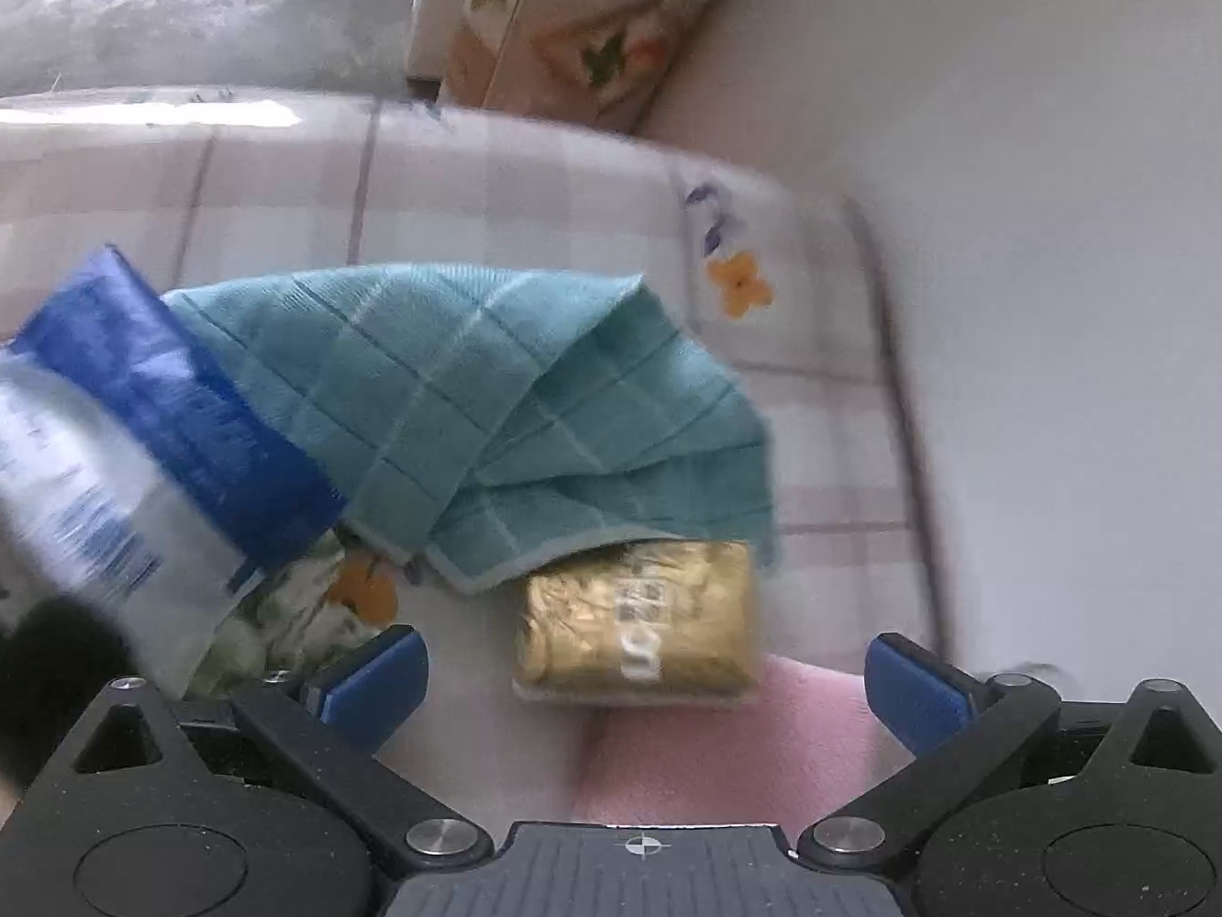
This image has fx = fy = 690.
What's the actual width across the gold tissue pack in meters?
0.048
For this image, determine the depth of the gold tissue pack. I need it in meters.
0.197
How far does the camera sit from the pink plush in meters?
0.216
